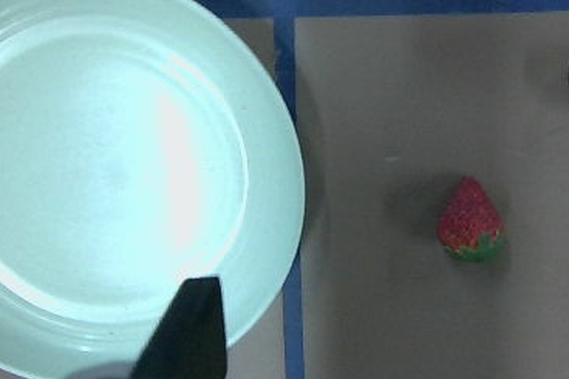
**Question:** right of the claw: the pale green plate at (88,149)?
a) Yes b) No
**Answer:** b

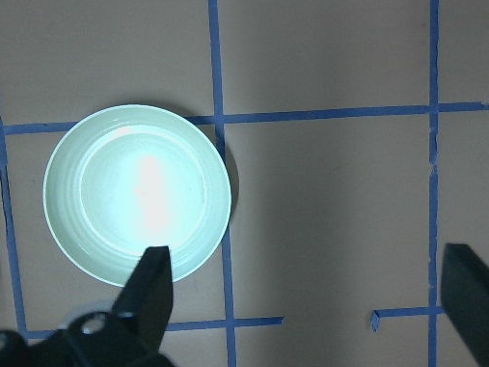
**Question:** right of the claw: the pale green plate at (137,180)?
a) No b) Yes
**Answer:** a

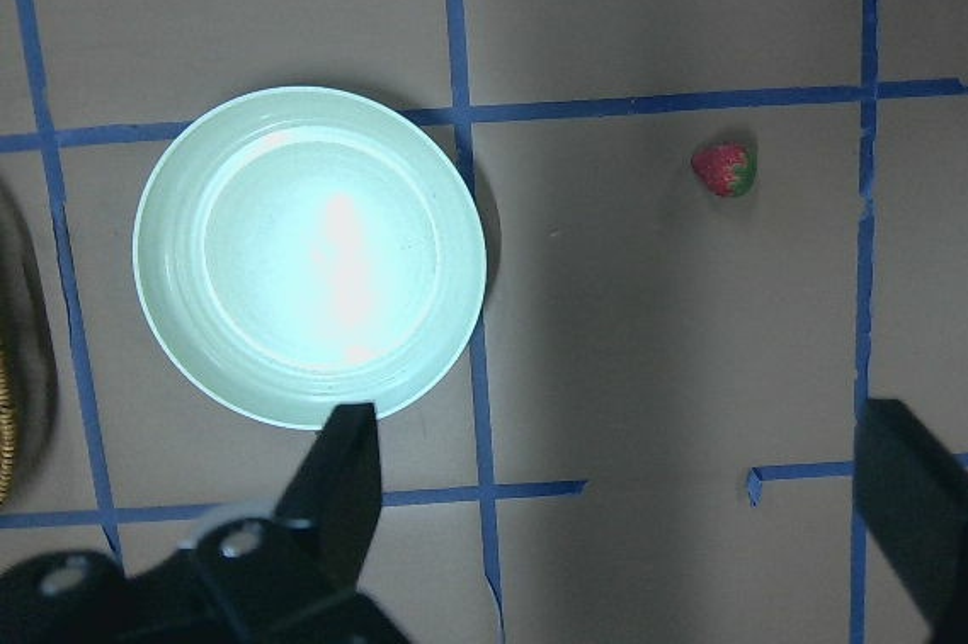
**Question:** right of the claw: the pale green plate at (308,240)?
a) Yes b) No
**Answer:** b

